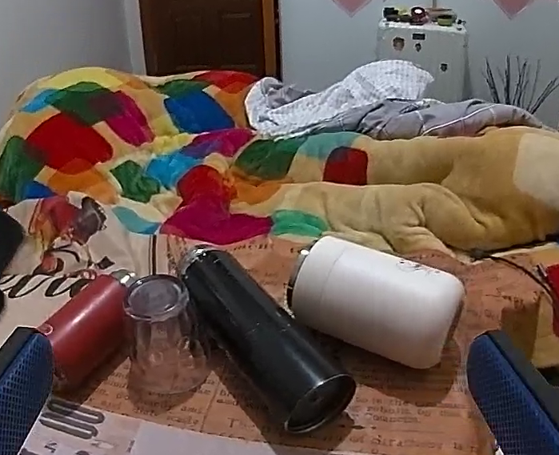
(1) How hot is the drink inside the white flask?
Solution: I can't tell from a photo how hot its contents are, or whether it holds a drink at all.
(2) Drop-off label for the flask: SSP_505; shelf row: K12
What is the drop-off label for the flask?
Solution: SSP_505
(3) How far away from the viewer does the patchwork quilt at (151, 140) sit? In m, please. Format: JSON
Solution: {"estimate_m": 1.08}
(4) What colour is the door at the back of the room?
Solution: Brown
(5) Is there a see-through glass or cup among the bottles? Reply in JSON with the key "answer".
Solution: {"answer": "yes"}
